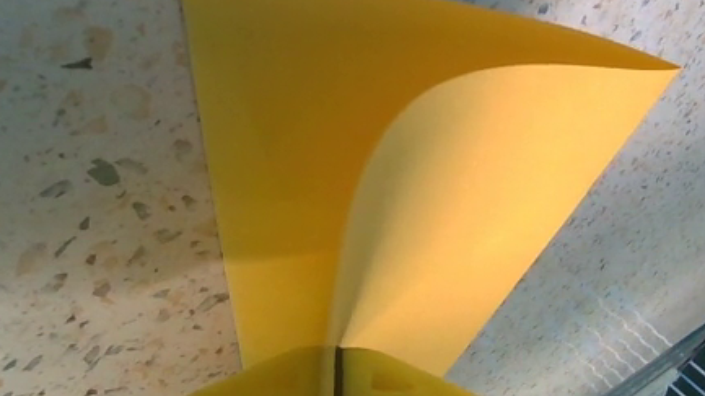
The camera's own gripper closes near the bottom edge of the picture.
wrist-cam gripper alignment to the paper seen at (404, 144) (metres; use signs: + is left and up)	(-0.010, +0.031)
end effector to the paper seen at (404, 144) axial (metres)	0.015
